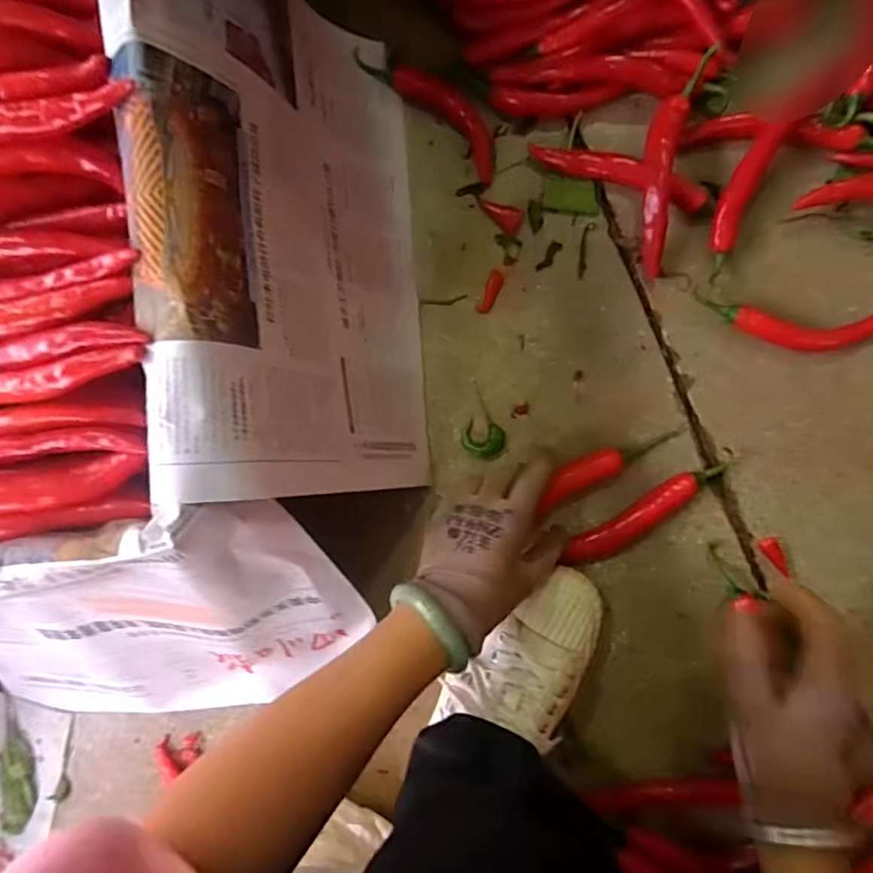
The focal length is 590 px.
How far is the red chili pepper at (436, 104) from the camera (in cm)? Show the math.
Edges: (356, 53), (490, 185)
True size ~ 15.8 cm
Apparent size = sqrt((490 - 356)**2 + (185 - 53)**2) = 188 px
Distance = focal length * true size / apparent size = 590 * 15.8 / 188 = 49.6 cm
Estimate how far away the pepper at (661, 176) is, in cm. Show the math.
Edges: (712, 45), (649, 280)
True size ~ 18.5 cm
Apparent size = sqrt((712 - 649)**2 + (280 - 45)**2) = 243 px
Distance = focal length * true size / apparent size = 590 * 18.5 / 243 = 44.9 cm
